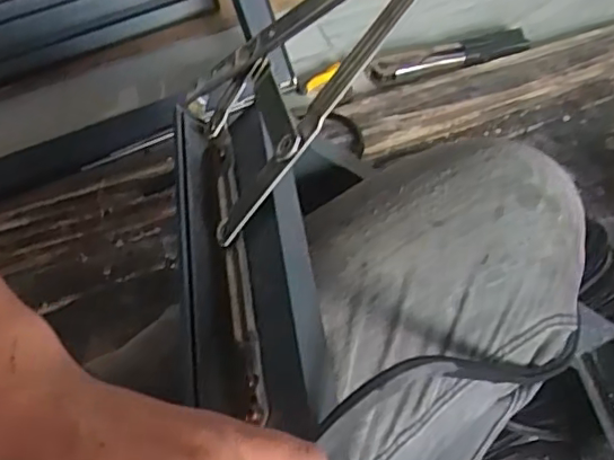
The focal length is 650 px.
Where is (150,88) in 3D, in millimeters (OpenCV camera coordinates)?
(-263, -238, 1100)

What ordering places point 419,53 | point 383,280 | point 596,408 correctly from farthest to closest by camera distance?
point 419,53 > point 596,408 > point 383,280

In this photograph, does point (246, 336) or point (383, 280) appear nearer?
point (246, 336)

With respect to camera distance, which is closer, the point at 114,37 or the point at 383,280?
the point at 383,280

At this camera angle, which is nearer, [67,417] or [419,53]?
[67,417]

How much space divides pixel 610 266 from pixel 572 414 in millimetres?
176

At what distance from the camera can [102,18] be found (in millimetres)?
1021

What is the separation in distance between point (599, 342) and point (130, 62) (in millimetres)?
779

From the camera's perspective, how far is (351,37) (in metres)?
1.011

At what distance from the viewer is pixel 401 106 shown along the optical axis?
0.911m

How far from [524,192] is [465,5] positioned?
32.02 inches

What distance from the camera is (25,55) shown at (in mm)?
1008

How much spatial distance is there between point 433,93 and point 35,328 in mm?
793

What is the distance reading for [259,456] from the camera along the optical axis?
7.80 inches

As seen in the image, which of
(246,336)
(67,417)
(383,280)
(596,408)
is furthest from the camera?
(596,408)

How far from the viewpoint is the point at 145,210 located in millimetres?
831

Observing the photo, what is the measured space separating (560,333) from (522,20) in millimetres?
819

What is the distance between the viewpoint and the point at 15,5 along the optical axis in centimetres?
104.8

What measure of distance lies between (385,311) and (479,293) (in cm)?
4.9

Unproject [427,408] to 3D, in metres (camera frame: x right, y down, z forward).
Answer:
(0.059, 0.088, 0.324)

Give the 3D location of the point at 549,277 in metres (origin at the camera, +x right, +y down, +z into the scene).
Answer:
(0.127, 0.025, 0.342)

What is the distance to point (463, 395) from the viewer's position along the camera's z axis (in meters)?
0.335

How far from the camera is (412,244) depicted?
32.8 centimetres
